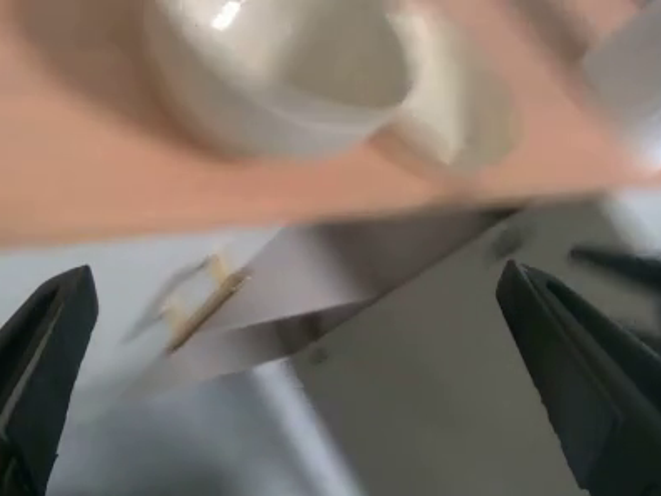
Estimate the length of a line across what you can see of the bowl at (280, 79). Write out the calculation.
True size: about 12.4 cm
Edge pixels: (159, 79), (413, 79)
Apparent size = 413 - 159 = 254 px
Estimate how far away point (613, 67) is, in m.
0.553
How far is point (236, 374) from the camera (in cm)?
109.3
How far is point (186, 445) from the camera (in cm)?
99.6
